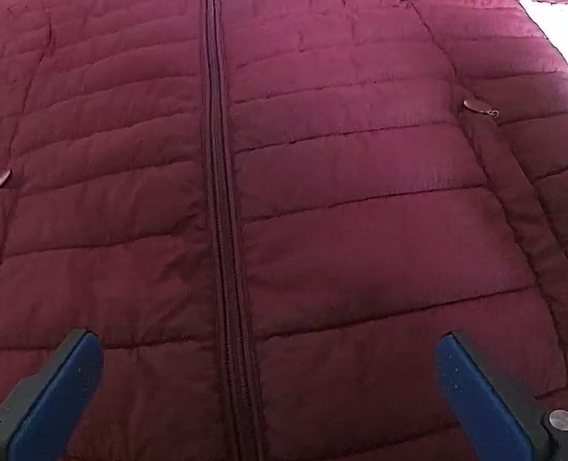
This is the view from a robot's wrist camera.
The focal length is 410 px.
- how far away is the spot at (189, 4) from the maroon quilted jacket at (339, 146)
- About 0.188 metres
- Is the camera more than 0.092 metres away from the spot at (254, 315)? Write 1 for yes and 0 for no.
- 1
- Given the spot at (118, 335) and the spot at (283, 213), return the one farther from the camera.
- The spot at (283, 213)
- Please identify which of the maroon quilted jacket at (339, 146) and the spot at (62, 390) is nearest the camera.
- The spot at (62, 390)
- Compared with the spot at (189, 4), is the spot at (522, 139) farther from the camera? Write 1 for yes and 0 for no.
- 0
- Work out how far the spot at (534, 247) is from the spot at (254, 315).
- About 0.128 metres
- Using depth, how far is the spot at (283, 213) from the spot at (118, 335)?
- About 0.088 metres
